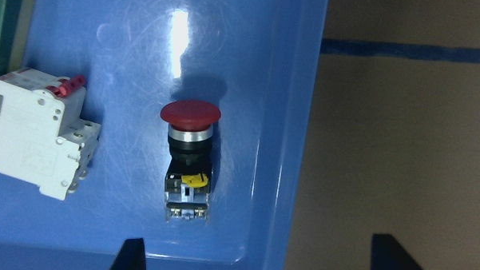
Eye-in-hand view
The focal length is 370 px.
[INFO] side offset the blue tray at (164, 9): Left: 4.6 centimetres.
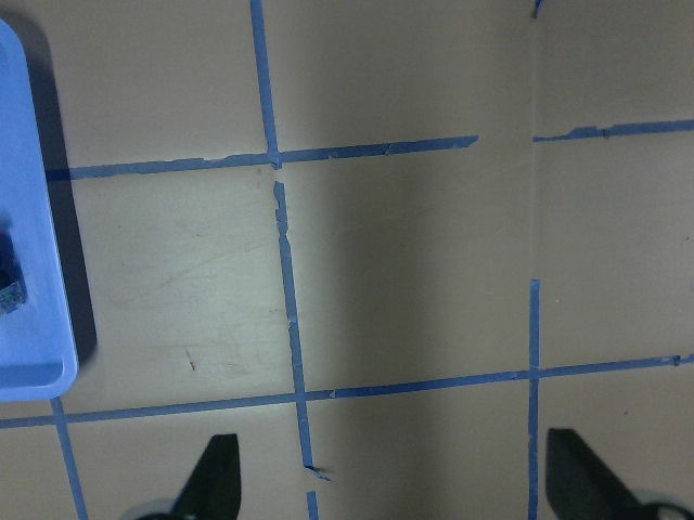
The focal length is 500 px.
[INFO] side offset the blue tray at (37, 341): Left: 31.1 centimetres.
